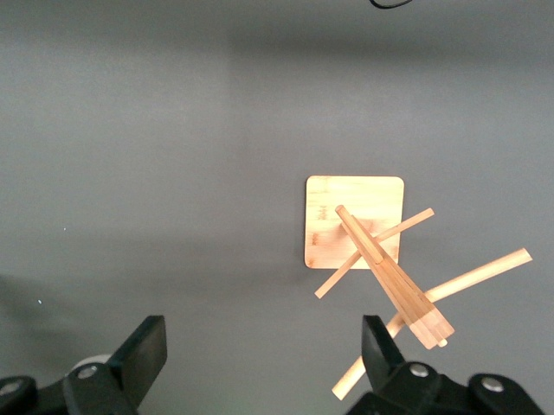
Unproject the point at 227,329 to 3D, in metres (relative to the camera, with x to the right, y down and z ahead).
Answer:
(-0.097, 0.226, 0.622)

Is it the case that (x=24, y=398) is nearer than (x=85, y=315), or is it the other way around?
(x=24, y=398)

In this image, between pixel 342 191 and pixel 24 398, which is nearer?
pixel 24 398

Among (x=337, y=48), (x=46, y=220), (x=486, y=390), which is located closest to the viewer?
(x=486, y=390)

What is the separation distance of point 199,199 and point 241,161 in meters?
0.099

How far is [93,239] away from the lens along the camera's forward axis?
1.952ft

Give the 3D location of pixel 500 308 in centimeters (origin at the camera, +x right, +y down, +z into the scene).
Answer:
(40.4, 18.2, 60.7)

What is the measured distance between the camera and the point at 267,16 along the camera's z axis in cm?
52.5

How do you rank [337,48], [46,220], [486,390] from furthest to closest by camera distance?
[46,220]
[337,48]
[486,390]

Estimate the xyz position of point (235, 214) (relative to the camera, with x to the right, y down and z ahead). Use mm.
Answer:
(-77, 10, 582)

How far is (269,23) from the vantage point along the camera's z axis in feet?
1.727

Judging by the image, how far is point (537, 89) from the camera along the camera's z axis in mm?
537

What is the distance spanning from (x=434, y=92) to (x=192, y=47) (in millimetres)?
398

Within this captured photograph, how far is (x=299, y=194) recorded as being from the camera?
57.4cm

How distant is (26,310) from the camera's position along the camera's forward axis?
62.0 centimetres

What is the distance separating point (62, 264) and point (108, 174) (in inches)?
7.53

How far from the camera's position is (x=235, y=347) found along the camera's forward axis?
0.628 m

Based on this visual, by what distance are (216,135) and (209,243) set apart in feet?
0.616

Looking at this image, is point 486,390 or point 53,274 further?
point 53,274

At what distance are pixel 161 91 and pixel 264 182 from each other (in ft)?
0.742

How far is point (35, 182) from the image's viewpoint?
578mm

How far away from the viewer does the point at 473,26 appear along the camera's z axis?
0.522 metres

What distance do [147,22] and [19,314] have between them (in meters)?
0.575
